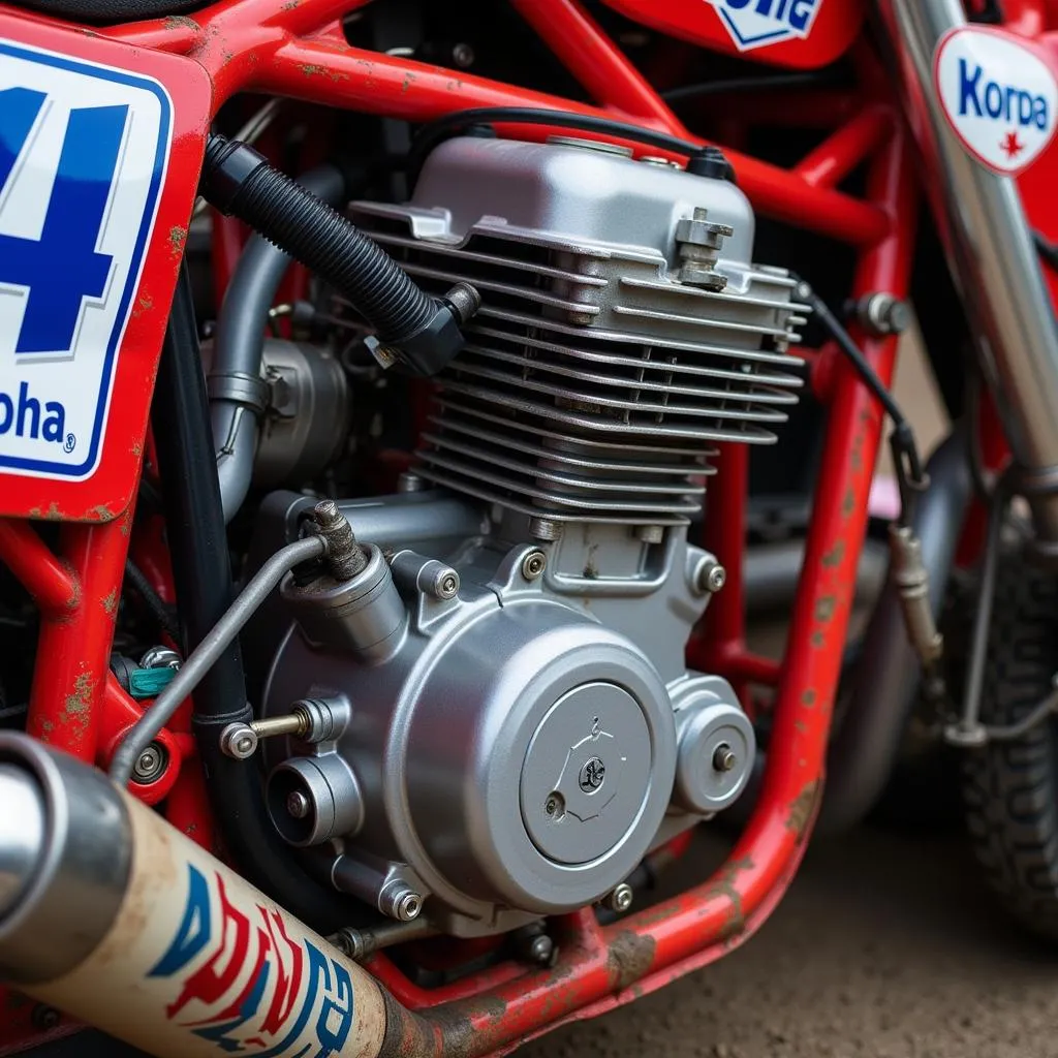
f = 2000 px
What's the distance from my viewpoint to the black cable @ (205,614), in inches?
39.9 in

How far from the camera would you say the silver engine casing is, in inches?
42.9 in

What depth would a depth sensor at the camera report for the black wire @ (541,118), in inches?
44.0 in

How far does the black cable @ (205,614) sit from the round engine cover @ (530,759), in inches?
7.2 in

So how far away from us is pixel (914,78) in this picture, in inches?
49.3 in

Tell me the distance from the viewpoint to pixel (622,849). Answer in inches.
43.3 in

